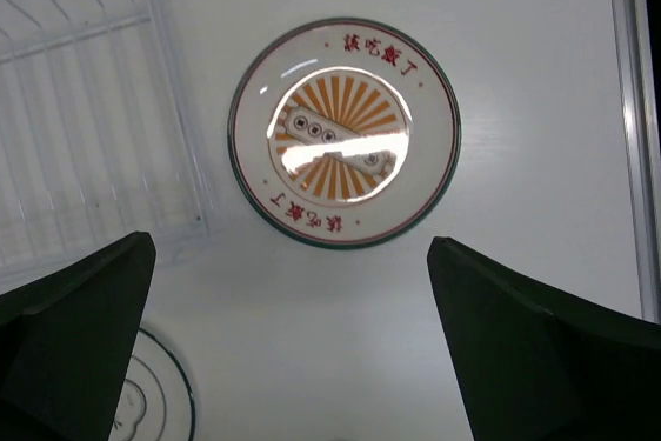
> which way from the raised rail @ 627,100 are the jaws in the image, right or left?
left
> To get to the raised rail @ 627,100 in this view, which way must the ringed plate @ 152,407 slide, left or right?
right
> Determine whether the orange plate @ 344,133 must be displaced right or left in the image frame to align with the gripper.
left
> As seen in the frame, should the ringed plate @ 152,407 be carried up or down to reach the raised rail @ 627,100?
up
